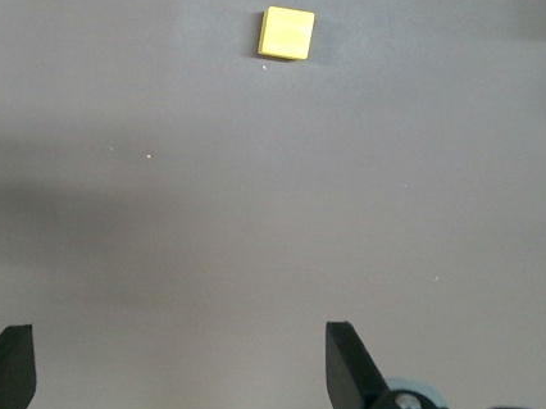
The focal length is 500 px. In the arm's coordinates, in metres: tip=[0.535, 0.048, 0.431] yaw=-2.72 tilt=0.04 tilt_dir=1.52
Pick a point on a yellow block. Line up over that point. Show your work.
Yellow block: at (285, 27)
Spot straight below the gripper: (206, 148)
Gap right in the picture ≈ 0.086 m
Gap up in the picture ≈ 0.136 m
Picture right, in the arm's axes = (cos(yaw), sin(yaw)) = (cos(-2.72), sin(-2.72)) = (-0.912, -0.409)
Picture up, in the arm's axes = (-sin(yaw), cos(yaw)) = (0.409, -0.912)
Move = gap right · picture right + gap up · picture up = 0.086 · (-0.912, -0.409) + 0.136 · (0.409, -0.912) = (-0.023, -0.159) m
New position = tip + move = (0.535, 0.048) + (-0.023, -0.159) = (0.512, -0.111) m
Distance to move = √((-0.023)² + (-0.159)²) = 0.161 m
Lined up before the move (within 0.02 m)? 0.161 ≥ 0.02, so no
